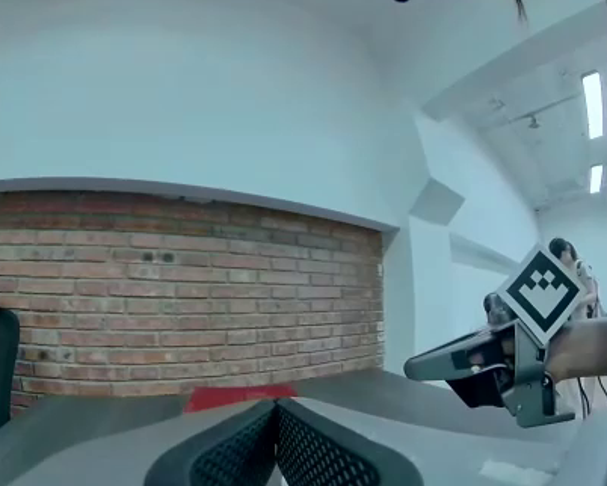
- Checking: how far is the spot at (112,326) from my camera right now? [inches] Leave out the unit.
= 23.4
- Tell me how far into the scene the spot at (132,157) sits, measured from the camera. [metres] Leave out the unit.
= 0.641
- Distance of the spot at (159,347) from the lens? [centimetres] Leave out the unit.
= 65.6
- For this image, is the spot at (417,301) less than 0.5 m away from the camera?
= No
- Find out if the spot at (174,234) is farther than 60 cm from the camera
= Yes
